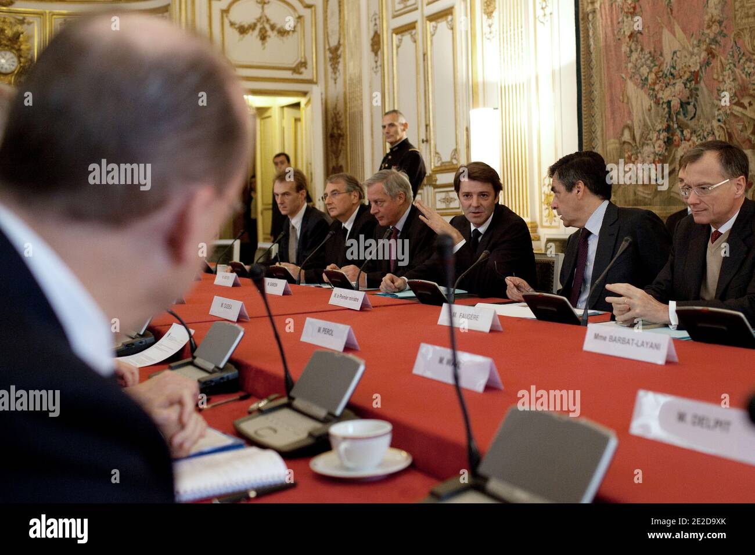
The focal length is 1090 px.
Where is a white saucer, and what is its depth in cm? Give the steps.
Pixel: (342, 472)
Edges: (309, 467), (410, 462)
Span in pixels = √((410 - 309)² + (467 - 462)²) = 101 px
Actual span ≈ 16.2 cm
Distance from the camera = focal length · actual span / span in pixels = 1090 · 16.2 / 101 = 174.8 cm
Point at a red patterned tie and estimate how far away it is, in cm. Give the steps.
Pixel: (580, 267)
Edges: (574, 306), (586, 227)
Span in pixels = √((586 - 574)² + (306 - 227)²) = 80 px
Actual span ≈ 28.4 cm
Distance from the camera = focal length · actual span / span in pixels = 1090 · 28.4 / 80 = 386.9 cm
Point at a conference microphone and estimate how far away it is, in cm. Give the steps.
Pixel: (449, 281)
Edges: (442, 233), (472, 476)
Span in pixels = √((472 - 442)² + (476 - 233)²) = 245 px
Actual span ≈ 36.6 cm
Distance from the camera = focal length · actual span / span in pixels = 1090 · 36.6 / 245 = 162.8 cm
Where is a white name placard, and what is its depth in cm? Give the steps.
Pixel: (629, 343)
Edges: (584, 336), (676, 352)
Span in pixels = √((676 - 584)² + (352 - 336)²) = 93 px
Actual span ≈ 19.7 cm
Distance from the camera = focal length · actual span / span in pixels = 1090 · 19.7 / 93 = 230.9 cm
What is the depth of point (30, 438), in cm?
129.0
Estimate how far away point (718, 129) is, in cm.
462.6
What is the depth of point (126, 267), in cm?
135.4
